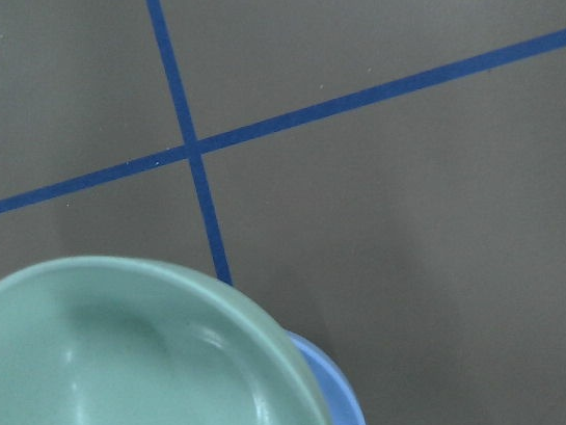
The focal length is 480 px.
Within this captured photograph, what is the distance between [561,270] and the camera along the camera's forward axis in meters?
0.280

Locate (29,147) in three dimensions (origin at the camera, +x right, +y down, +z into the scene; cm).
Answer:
(-19.4, -5.0, 36.8)

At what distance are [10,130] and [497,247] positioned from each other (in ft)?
1.183

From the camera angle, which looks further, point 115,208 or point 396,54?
point 115,208

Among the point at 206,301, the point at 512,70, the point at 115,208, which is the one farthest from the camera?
the point at 115,208

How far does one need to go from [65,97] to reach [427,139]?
264mm

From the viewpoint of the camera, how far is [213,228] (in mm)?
333

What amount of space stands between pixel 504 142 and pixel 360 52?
0.105 meters

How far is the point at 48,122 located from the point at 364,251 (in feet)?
0.836

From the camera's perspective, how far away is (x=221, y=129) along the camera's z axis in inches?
13.00

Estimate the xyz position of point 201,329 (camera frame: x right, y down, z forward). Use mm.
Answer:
(-31, 46, 188)

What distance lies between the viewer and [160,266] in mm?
182

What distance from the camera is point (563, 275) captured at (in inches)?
11.04

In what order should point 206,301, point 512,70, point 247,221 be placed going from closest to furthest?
point 206,301 → point 512,70 → point 247,221

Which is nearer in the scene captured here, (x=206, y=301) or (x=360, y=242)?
(x=206, y=301)

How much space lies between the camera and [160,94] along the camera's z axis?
341 mm

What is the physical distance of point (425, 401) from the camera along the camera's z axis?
30.2 cm

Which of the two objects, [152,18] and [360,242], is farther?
[152,18]

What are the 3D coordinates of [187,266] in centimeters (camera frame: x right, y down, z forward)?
(-6.7, 3.8, 33.8)

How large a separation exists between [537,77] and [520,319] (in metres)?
0.145

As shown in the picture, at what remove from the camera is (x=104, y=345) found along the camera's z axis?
7.66 inches

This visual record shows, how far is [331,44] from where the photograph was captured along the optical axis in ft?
1.016

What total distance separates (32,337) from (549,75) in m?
0.300
